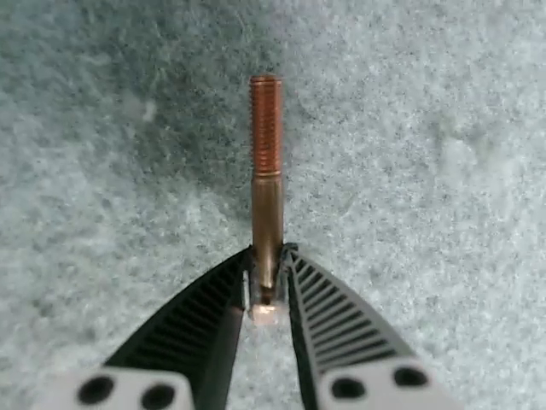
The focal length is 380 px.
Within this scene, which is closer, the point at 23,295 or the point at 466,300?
the point at 23,295

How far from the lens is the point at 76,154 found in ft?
0.40

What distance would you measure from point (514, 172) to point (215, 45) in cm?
16.3

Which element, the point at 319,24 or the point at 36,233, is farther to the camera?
the point at 319,24

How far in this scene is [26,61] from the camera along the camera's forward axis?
0.12 metres

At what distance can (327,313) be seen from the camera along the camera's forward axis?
97 millimetres

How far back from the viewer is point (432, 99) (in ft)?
0.57

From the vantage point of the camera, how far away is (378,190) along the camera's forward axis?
0.17 metres

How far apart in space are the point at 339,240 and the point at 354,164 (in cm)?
3.2

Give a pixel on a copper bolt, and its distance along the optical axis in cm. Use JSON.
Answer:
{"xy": [266, 170], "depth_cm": 11.9}

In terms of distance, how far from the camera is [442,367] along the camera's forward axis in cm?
19.0

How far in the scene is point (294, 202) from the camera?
0.15m

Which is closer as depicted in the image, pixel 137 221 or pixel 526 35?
pixel 137 221

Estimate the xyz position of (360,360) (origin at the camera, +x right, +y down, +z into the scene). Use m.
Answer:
(0.019, 0.033, 0.082)

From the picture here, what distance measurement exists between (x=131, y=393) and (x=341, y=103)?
12.7cm

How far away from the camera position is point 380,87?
0.16 metres

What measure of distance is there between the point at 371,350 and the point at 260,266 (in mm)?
50

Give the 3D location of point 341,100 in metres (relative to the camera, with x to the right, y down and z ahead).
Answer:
(0.028, -0.043, 0.157)
